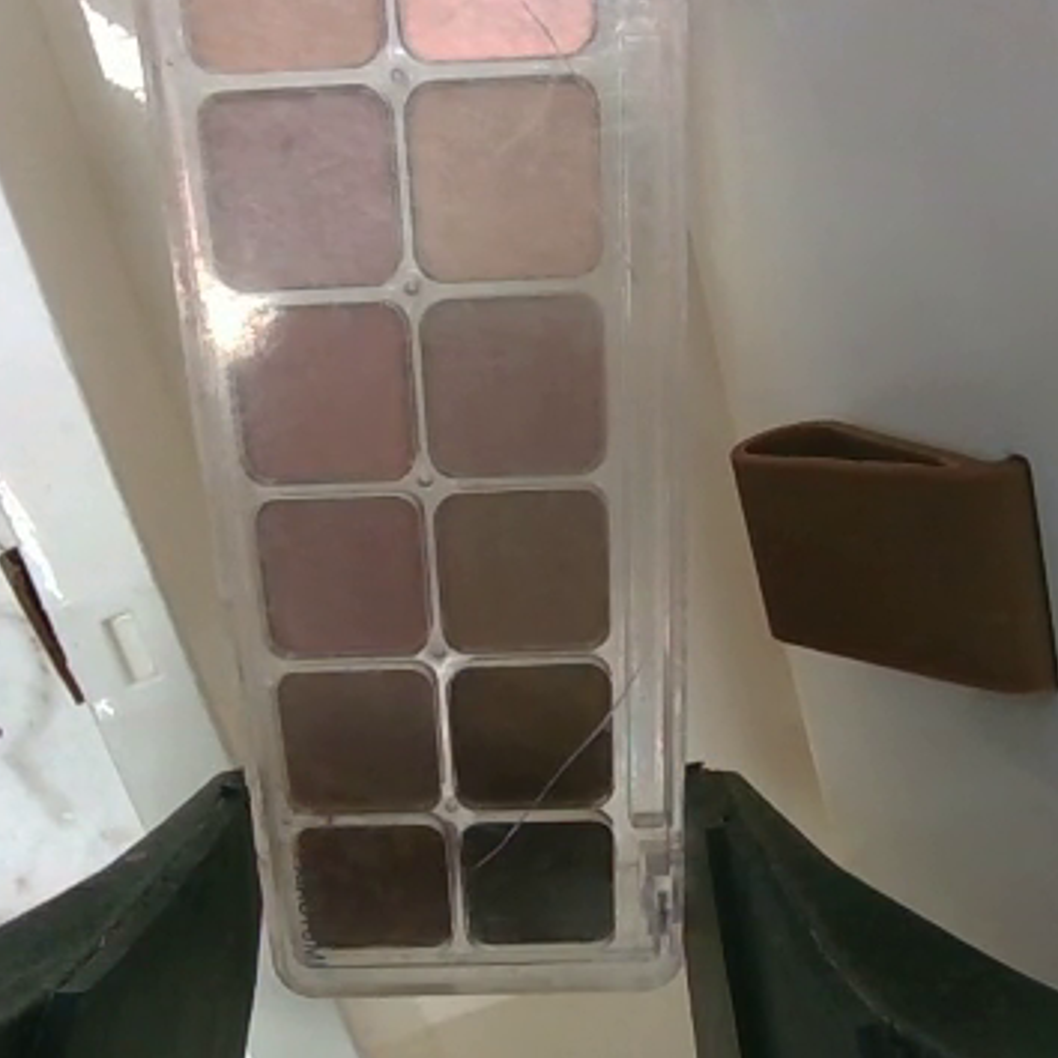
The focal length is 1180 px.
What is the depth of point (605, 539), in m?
0.122
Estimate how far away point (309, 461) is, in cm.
11.9
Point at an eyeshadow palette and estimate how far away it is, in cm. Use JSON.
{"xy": [422, 112], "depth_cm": 10.8}
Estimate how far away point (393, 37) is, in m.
0.106
